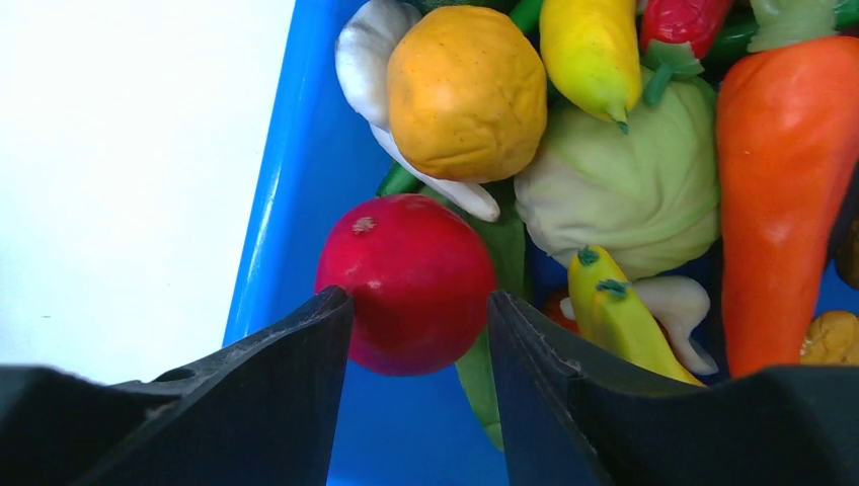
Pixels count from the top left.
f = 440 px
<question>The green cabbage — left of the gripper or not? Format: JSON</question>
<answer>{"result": false}</answer>
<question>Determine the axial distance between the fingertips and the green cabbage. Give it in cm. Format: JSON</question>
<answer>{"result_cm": 3.7}</answer>
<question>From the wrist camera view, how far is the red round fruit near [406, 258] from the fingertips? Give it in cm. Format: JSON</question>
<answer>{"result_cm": 1.4}</answer>
